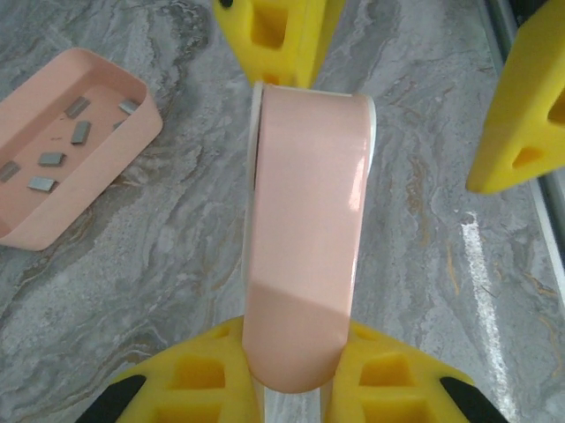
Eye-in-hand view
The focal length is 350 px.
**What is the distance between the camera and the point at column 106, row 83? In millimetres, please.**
The depth is 366 millimetres.

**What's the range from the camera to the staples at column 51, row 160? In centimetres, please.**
Looks like 33.2 centimetres.

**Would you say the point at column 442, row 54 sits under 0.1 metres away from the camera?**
no

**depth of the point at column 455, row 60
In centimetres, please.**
Looks like 32.3 centimetres.

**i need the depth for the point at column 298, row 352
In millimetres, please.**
About 69 millimetres.

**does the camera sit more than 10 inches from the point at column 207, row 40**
yes

